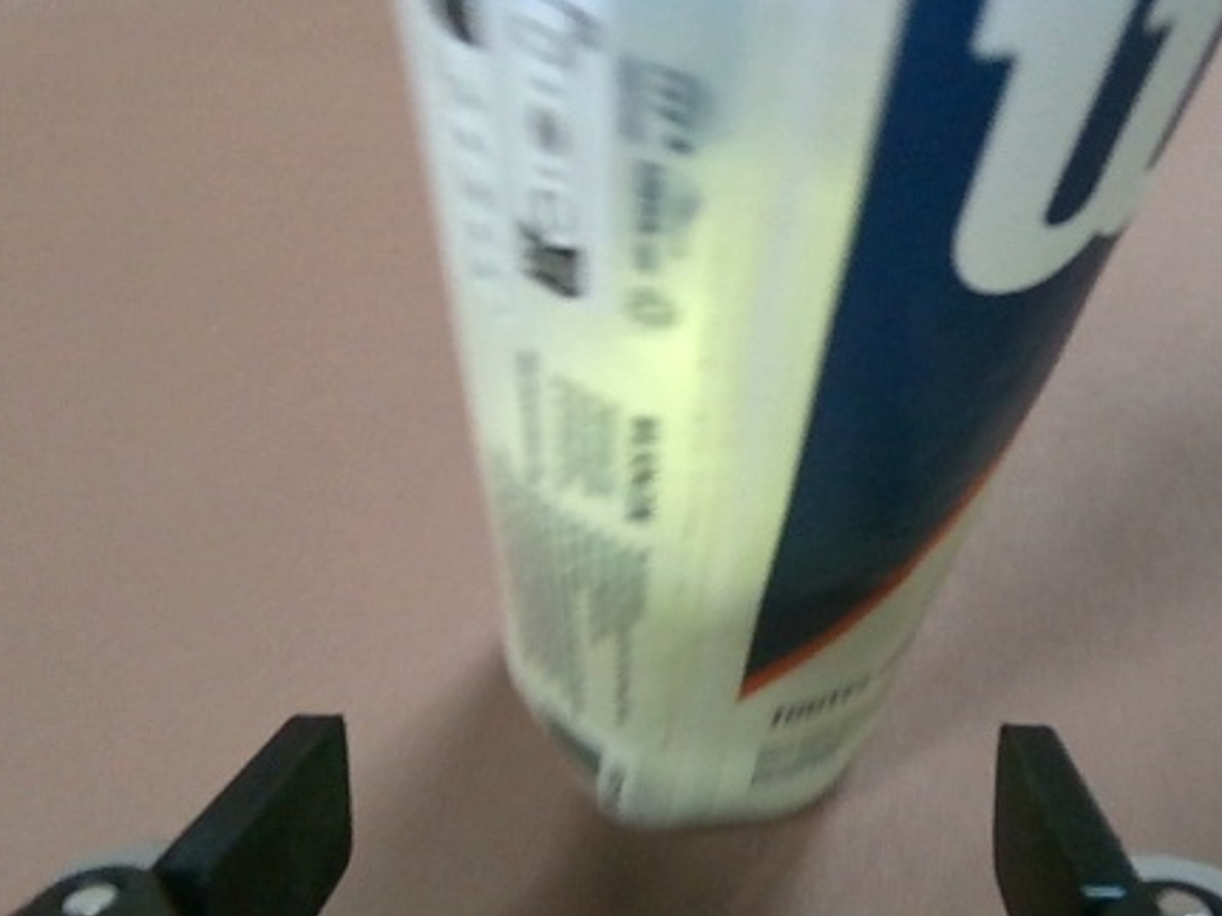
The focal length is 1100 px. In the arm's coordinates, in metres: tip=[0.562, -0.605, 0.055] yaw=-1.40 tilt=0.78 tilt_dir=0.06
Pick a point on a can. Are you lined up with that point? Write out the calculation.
Can: pixel (761, 250)
Going straight down, the gripper lands at: (661, 889)
Offset right in the image ≈ 0.003 m
Offset up in the image ≈ 0.009 m
Image right, in the arm's axes = (cos(yaw), sin(yaw)) = (cos(-1.40), sin(-1.40)) = (0.170, -0.985)
Image up, in the arm's axes = (-sin(yaw), cos(yaw)) = (0.985, 0.170)
Move = offset right × image right + offset up × image up = 0.003 × (0.170, -0.985) + 0.009 × (0.985, 0.170) = (0.009, -0.001) m
Target = tip + move = (0.562, -0.605) + (0.009, -0.001) = (0.571, -0.606) m
Distance to move = √(0.009² + (-0.001)²) = 0.009 m
Lined up (within 0.02 m)? 0.009 < 0.02, so yes
